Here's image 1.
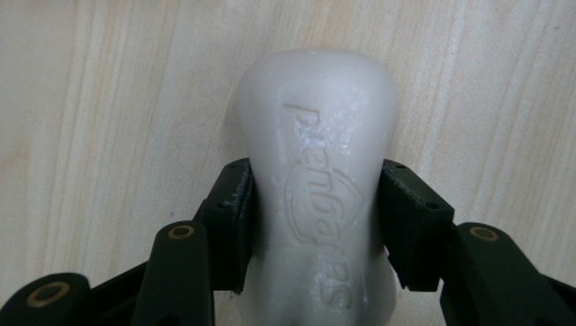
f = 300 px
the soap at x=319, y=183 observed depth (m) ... 0.07
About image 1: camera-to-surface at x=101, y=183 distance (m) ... 0.12
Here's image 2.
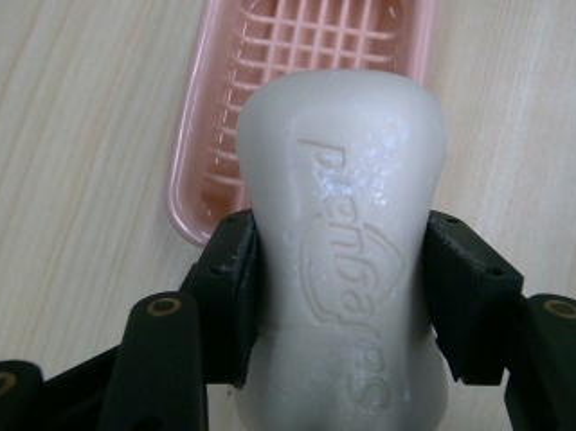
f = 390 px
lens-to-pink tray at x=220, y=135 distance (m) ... 0.15
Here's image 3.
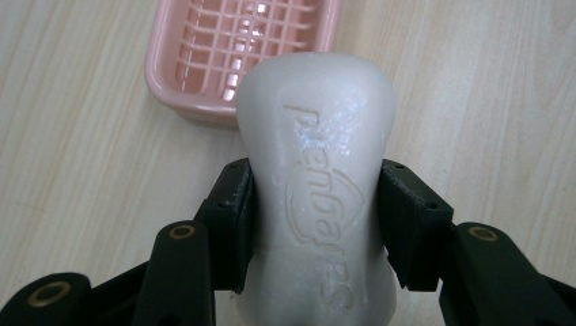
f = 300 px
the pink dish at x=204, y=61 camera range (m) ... 0.15
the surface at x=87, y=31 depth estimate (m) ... 0.18
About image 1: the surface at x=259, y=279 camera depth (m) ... 0.08
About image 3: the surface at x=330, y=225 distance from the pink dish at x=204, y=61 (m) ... 0.12
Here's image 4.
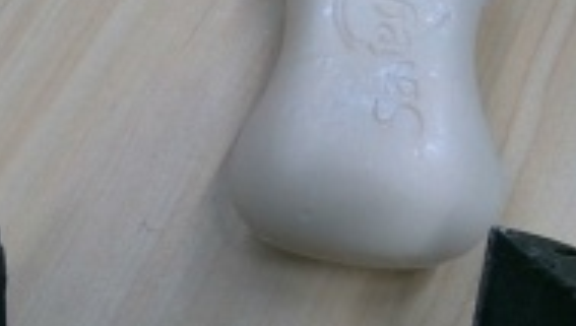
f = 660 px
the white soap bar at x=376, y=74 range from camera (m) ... 0.13
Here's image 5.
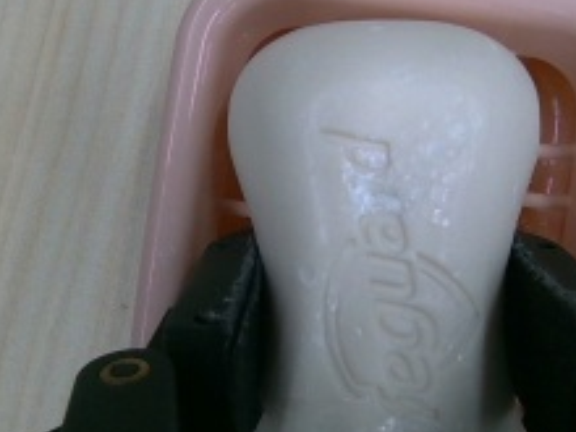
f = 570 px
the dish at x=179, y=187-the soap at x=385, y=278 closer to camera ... soap
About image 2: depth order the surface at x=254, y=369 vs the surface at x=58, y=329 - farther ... surface at x=58, y=329
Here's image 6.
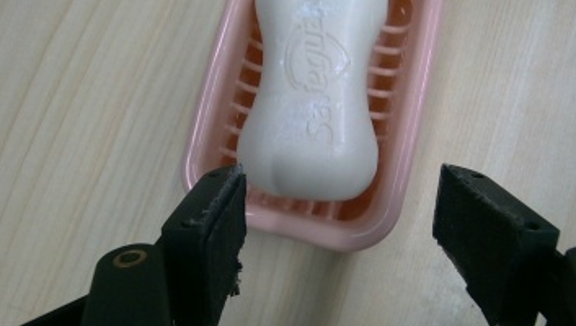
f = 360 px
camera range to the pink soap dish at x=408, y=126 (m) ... 0.13
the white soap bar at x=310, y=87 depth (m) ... 0.12
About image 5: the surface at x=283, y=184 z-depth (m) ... 0.08
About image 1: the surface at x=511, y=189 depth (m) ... 0.11
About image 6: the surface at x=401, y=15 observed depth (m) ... 0.15
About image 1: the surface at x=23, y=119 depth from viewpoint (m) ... 0.12
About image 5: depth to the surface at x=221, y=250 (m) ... 0.10
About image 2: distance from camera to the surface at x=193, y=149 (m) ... 0.14
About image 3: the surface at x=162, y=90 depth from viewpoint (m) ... 0.14
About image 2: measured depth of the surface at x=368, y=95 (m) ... 0.08
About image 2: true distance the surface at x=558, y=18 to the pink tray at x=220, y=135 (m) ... 0.15
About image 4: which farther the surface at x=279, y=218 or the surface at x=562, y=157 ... surface at x=562, y=157
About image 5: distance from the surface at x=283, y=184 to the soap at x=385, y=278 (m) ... 0.02
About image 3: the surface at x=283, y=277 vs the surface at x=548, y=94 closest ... surface at x=283, y=277
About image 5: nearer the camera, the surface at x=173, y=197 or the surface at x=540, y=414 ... surface at x=540, y=414
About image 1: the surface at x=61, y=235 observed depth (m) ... 0.12
